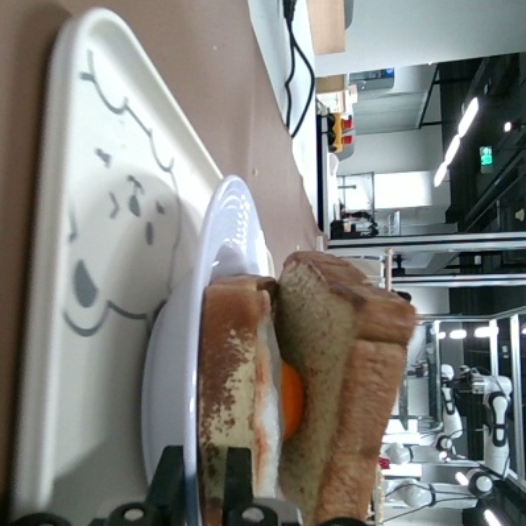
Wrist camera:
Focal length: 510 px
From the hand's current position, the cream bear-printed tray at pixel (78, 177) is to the left.
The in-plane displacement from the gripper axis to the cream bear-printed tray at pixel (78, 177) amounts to 4cm to the left and 10cm up.
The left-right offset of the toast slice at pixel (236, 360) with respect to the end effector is 1cm to the right.
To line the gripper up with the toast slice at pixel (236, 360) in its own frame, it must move 4cm up.
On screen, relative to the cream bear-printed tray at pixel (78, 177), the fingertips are lower.
